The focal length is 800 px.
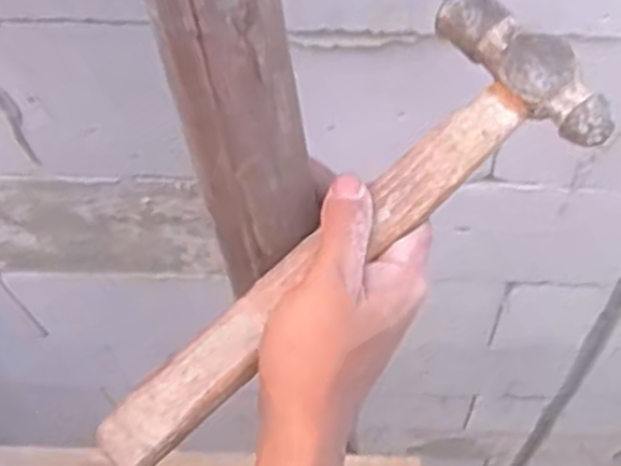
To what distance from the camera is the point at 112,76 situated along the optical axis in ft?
2.063

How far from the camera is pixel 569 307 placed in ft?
3.066

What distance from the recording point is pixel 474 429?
138.0 centimetres

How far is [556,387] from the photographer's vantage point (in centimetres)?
120.2

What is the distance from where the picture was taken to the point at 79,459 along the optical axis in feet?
1.776

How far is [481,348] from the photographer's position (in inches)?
41.91

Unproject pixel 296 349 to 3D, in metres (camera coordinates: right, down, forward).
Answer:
(-0.005, 0.053, 0.364)

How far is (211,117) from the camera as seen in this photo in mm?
346

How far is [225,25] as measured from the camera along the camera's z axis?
312 mm

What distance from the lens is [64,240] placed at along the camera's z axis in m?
0.861

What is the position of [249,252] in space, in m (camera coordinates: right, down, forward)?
(-0.029, 0.009, 0.398)

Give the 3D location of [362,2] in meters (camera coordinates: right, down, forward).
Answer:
(0.036, -0.157, 0.536)

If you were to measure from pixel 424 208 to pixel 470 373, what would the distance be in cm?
81.2

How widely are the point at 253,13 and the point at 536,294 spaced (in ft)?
2.236
